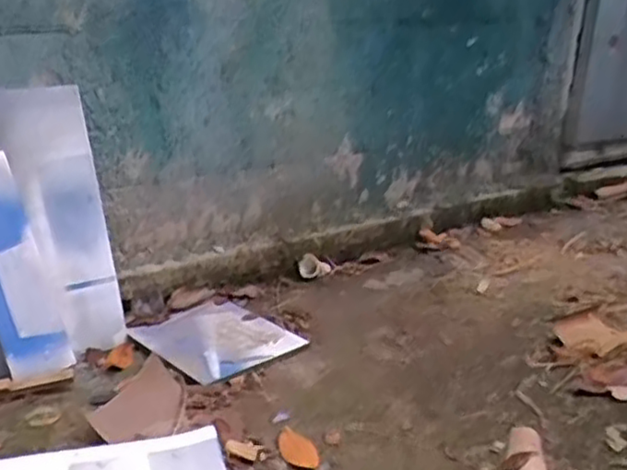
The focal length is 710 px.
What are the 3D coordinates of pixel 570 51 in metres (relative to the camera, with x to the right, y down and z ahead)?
(0.819, -0.588, 2.320)

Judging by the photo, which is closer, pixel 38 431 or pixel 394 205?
pixel 38 431

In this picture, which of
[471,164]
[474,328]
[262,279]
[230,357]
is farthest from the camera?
[471,164]

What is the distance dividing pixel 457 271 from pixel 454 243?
167 mm

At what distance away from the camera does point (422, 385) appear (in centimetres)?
156.1

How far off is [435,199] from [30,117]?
4.688 ft

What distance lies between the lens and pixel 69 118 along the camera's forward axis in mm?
1607

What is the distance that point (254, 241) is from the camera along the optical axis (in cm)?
203.5

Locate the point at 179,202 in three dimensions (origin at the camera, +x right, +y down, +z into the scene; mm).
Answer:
(-359, -88, 1884)

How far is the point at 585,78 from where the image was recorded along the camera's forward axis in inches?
96.63

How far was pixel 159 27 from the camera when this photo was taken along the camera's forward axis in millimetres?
1709

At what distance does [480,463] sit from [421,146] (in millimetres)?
1181

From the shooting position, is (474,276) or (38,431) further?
(474,276)

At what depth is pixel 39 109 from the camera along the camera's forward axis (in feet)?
5.162

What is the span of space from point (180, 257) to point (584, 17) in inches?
56.42

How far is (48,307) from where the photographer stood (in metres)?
1.590

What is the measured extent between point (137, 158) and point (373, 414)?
0.870m

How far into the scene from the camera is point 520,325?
1788mm

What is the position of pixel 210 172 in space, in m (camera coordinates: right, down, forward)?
(-0.276, -0.167, 1.897)

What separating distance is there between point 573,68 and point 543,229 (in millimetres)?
535

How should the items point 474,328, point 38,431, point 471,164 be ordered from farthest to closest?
point 471,164 > point 474,328 > point 38,431

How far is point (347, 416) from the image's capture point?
1.473 metres

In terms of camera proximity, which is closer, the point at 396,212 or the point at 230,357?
the point at 230,357
